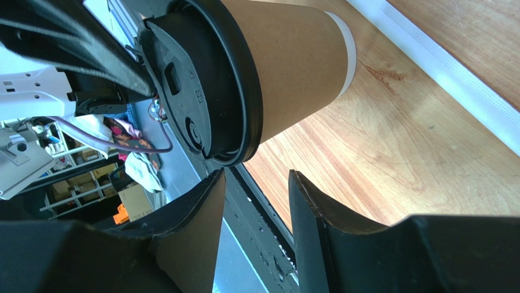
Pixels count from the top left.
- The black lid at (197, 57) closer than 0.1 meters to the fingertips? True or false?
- true
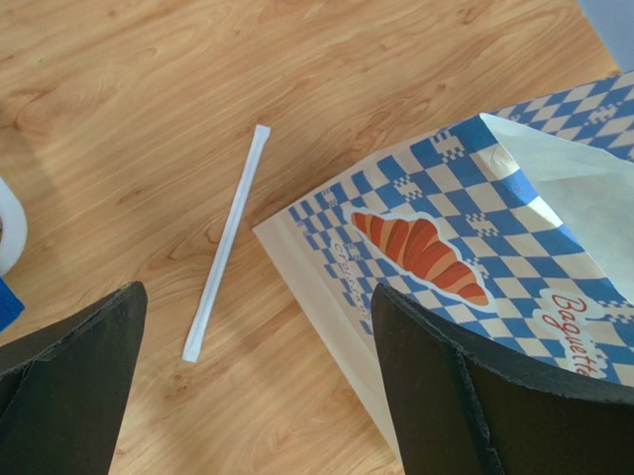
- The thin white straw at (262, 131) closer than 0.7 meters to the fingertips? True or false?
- true
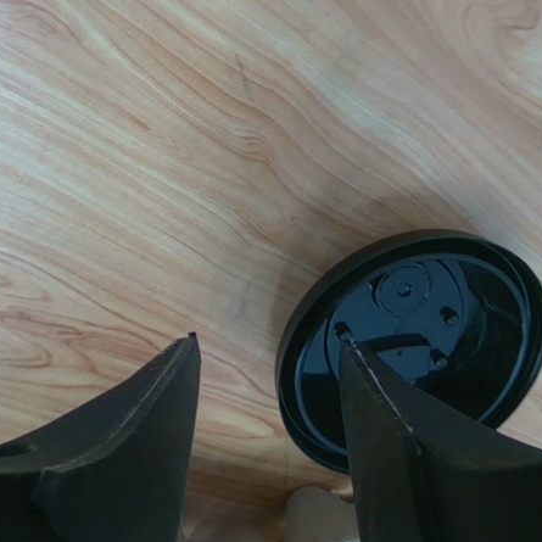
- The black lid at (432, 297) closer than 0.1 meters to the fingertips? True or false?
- true
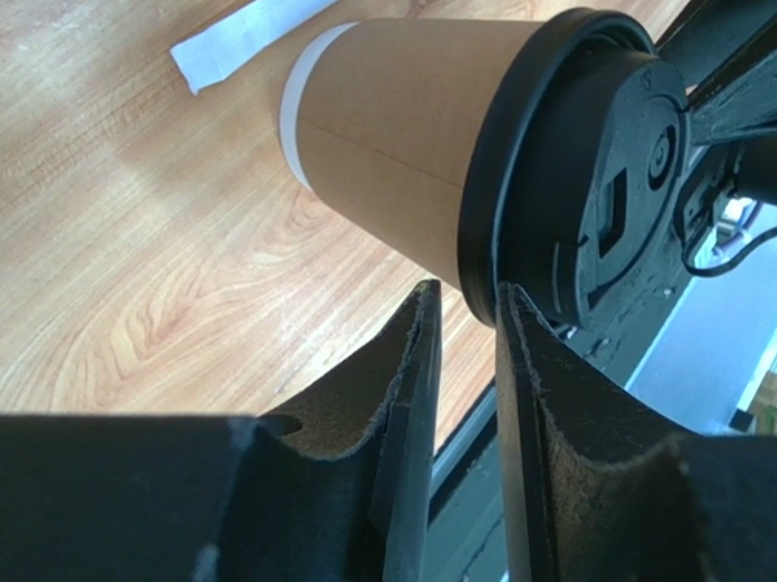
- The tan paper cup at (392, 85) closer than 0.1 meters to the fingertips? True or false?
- true
